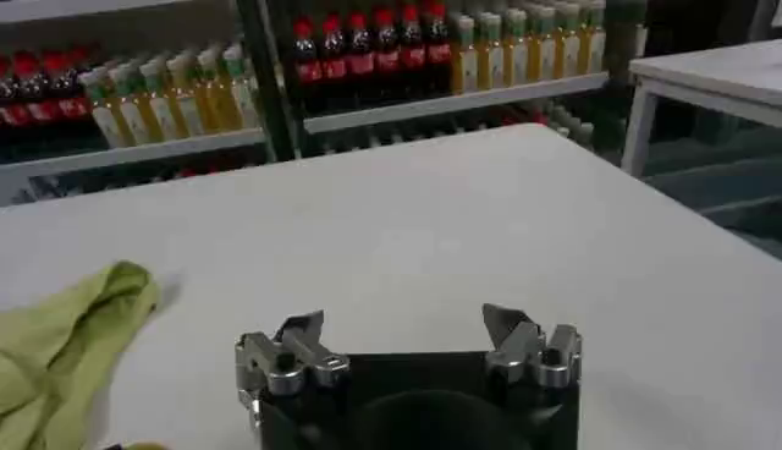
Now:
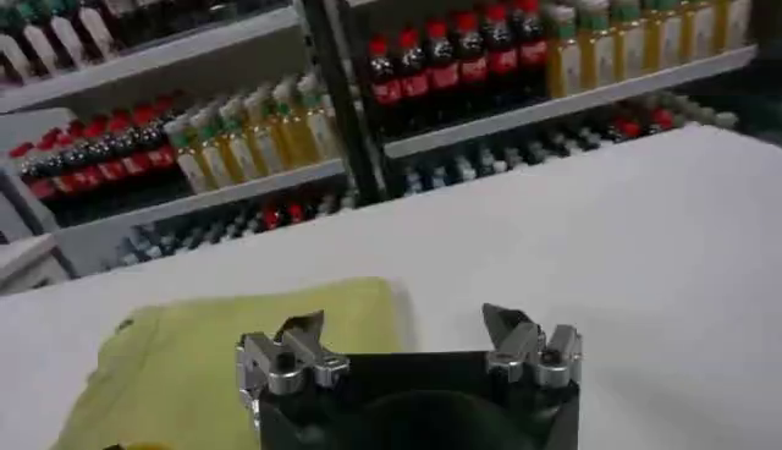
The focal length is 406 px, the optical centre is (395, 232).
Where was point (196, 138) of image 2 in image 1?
[113, 93]
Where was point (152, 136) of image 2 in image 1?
[64, 85]
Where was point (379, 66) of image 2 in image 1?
[302, 47]
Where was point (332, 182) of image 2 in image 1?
[252, 151]
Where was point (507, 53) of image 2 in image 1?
[417, 50]
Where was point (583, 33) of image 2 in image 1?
[480, 42]
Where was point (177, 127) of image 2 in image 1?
[94, 79]
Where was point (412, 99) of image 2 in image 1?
[331, 81]
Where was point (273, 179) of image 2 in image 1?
[193, 141]
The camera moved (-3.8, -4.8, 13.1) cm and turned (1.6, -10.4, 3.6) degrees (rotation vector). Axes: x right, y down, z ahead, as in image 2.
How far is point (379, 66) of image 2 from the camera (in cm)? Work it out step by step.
In image 1: (302, 47)
Lens distortion: small
Corrected for the turn = (302, 47) rotated by (-1.6, 10.4, -3.6) degrees = (367, 69)
Shift in x = 367 - 379 = -12 px
Pixels from centre = 367 - 395 = -28 px
Depth = (focal length · move right - pixels from centre · move ahead) / shift = (406 · (-3.8) - (-28) · 13.1) / (-12) = (-1542.8 - (-366.8)) / (-12) = -1176 / (-12) = 98.0 cm
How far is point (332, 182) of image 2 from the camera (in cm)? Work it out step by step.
In image 1: (252, 151)
Lens distortion: small
Corrected for the turn = (252, 151) rotated by (-1.6, 10.4, -3.6) degrees = (327, 173)
Shift in y = 173 - 182 = -9 px, too small to triangulate
Estimated depth ≈ 126.5 cm
